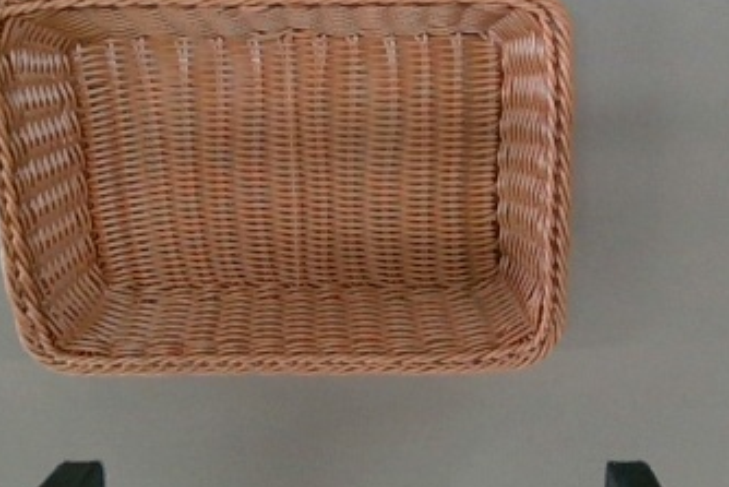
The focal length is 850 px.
Report the distance the brown basket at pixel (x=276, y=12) lies ahead of the fingertips along the gripper's heading.
Answer: The forward offset of the brown basket from the gripper's fingertips along the approach axis is 34.4 cm.
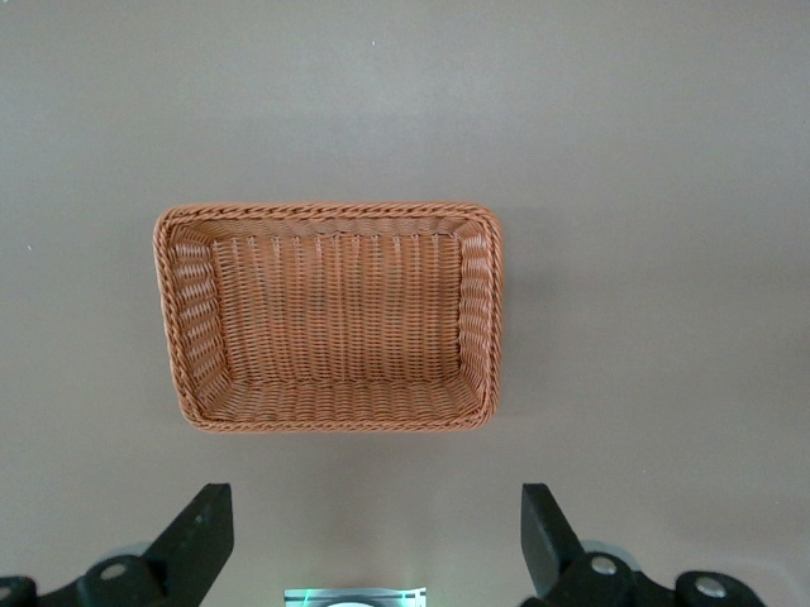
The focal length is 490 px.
Report the distance the brown basket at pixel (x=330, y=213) lies ahead of the fingertips along the gripper's heading.
Answer: The forward offset of the brown basket from the gripper's fingertips along the approach axis is 32.2 cm.
